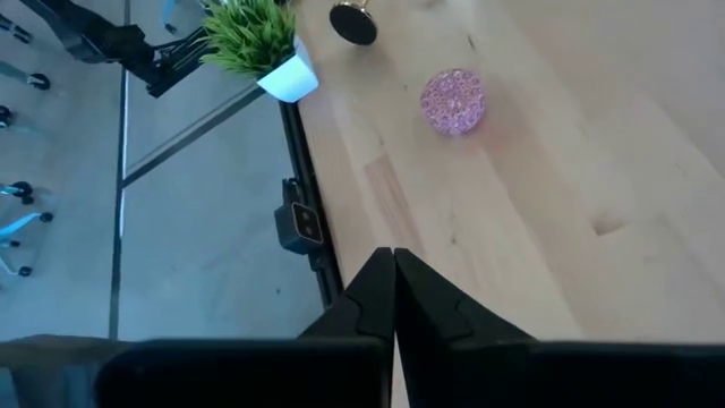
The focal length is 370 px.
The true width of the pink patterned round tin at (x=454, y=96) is 2.4 inches.
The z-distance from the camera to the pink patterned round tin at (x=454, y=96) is 14.3 inches.
